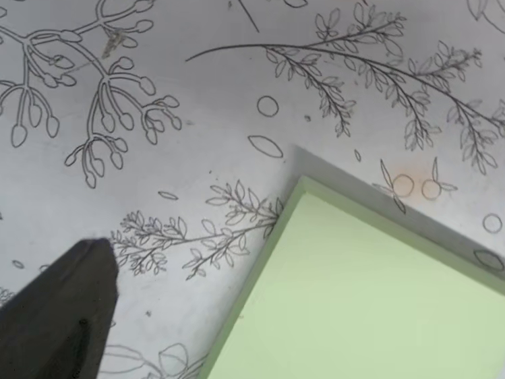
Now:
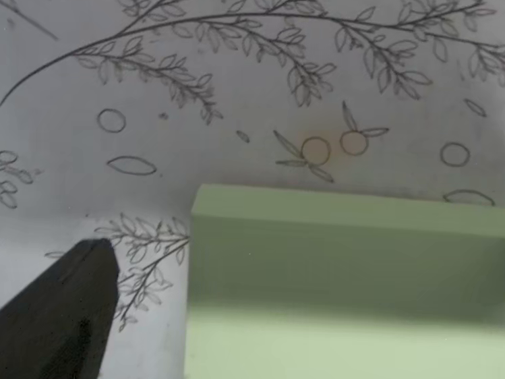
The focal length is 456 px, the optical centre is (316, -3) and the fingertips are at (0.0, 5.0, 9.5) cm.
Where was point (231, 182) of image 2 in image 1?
[332, 187]
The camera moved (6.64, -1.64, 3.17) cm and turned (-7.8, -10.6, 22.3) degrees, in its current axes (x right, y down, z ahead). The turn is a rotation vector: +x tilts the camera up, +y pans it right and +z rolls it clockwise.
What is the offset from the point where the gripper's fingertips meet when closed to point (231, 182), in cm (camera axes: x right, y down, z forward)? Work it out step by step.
Match in image 1: (332, 187)
Lens distortion: small
With the camera's turn undone = (332, 187) rotated by (7.8, 10.6, -22.3) degrees = (473, 89)
Shift in x = 473 - 231 = 242 px
Pixels from centre = 473 - 316 = 157 px
Depth = (focal length × move right - pixels from centre × move ahead) / shift = (456 × 6.64 - 157 × 3.17) / 242 = (3027.84 - 497.69) / 242 = 2530.15 / 242 = 10.5 cm
Right of the camera ≈ -2.0 cm
Down from the camera ≈ 4.0 cm
From the fingertips = (right, down, depth) - fingertips = (-2.0, 4.0, 10.5) - (0.0, 5.0, 9.5) = (-2.0, -1.0, 1.0) cm
If I closed now, would that point be between the fingertips? maybe
